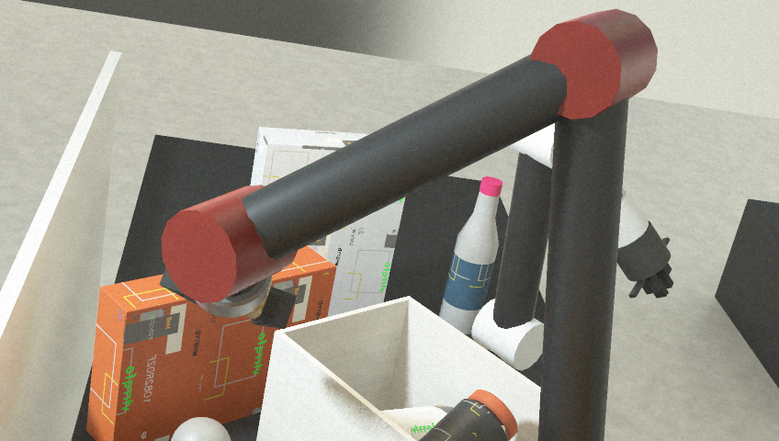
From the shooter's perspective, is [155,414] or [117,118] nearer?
[155,414]

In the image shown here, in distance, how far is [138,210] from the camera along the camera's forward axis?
6.060 ft

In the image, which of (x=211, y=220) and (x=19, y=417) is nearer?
(x=211, y=220)

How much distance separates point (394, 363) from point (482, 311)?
12.6cm

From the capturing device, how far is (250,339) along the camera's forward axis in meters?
1.338

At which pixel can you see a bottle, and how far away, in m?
(473, 260), 1.629 m

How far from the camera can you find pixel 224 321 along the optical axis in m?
1.298

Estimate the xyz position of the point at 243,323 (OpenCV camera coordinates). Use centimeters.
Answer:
(-16.6, 11.8, 132.0)

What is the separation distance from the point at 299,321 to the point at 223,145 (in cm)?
85.1

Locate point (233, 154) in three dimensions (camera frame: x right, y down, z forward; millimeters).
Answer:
(-287, -121, 2133)

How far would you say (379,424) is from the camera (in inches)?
44.88

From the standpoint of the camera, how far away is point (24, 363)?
138.7cm

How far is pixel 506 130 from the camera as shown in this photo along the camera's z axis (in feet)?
2.681

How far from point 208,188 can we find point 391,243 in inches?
20.67

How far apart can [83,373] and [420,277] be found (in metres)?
0.755

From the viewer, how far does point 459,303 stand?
1.658 m

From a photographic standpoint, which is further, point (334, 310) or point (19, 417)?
point (334, 310)

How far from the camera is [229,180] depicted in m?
2.023
